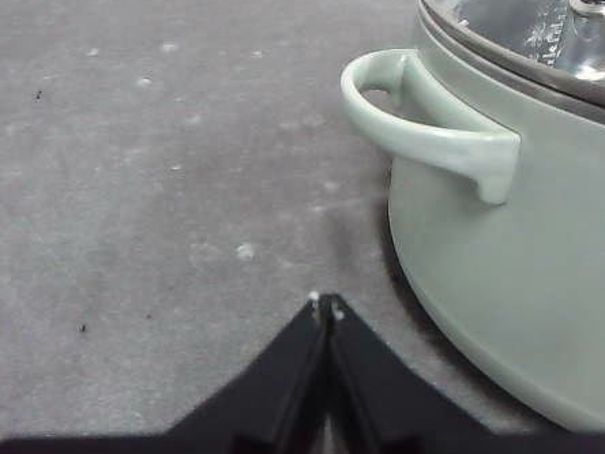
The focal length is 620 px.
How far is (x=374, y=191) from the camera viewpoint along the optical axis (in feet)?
1.196

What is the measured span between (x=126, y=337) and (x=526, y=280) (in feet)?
0.573

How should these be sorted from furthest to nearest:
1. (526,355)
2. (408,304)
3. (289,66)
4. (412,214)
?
1. (289,66)
2. (408,304)
3. (412,214)
4. (526,355)

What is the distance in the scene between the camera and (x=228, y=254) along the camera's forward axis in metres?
0.324

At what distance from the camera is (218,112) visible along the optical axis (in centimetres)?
44.9

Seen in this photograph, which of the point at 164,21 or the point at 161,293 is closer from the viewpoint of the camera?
the point at 161,293

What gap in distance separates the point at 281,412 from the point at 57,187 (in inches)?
12.88

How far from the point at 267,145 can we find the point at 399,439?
0.351 meters

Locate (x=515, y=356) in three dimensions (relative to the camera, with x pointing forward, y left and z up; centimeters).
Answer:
(21.9, -7.5, -4.6)

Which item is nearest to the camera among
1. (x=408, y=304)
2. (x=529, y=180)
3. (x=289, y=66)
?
(x=529, y=180)

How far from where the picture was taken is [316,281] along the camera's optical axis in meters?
0.306

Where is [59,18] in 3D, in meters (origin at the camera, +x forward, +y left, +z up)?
(0.607, 0.238, 0.205)

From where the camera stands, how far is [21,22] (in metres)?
0.602

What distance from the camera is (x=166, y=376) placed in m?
0.264

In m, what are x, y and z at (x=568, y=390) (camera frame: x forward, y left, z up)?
(0.207, -0.089, -0.054)

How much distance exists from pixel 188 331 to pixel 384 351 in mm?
192

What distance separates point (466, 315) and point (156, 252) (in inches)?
6.62

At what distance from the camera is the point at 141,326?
287 millimetres

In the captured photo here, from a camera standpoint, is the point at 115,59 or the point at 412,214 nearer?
the point at 412,214

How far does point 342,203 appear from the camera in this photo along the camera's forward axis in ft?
1.168

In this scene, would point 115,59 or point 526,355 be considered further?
point 115,59

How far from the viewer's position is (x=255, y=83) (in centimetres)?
48.5

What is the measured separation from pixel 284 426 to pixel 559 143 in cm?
12.4
